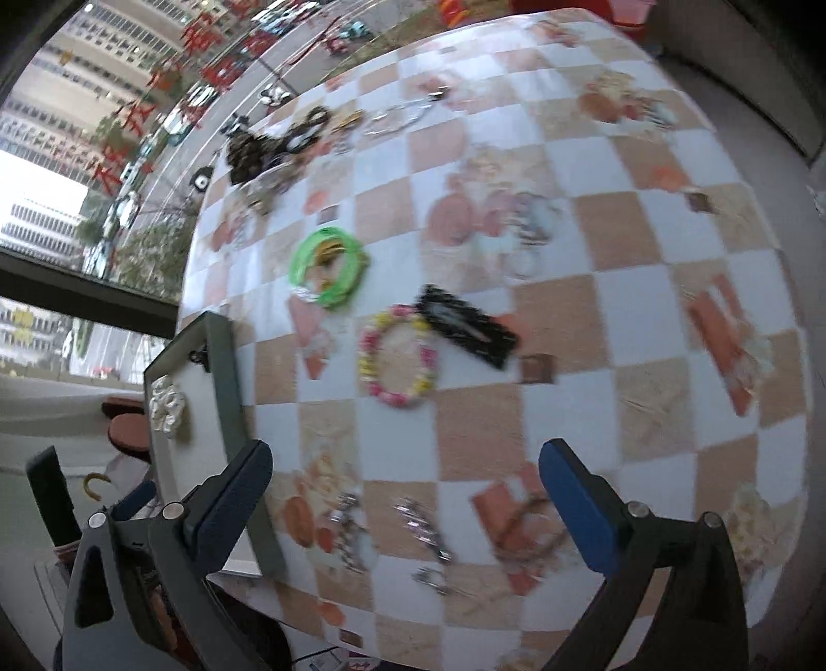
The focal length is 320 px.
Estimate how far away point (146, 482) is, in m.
0.21
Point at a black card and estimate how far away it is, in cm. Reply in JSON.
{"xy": [467, 325], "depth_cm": 21.8}
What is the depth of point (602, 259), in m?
0.19
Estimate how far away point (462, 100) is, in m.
0.26
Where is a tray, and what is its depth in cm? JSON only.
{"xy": [227, 371], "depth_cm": 30.8}
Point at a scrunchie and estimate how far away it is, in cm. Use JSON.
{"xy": [168, 405], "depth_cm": 33.3}
